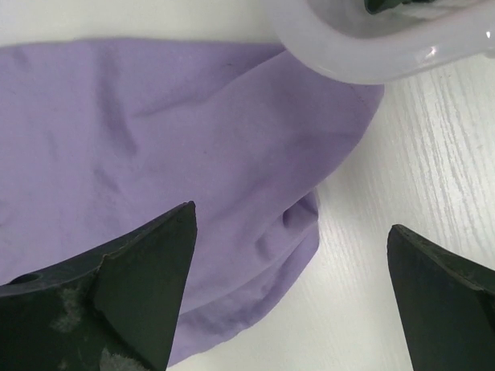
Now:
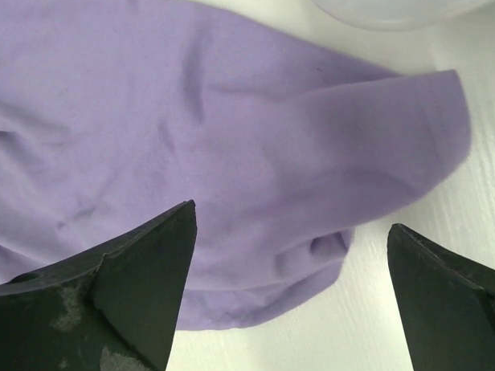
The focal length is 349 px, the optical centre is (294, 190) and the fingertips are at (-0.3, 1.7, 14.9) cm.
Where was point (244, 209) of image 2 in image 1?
[210, 216]
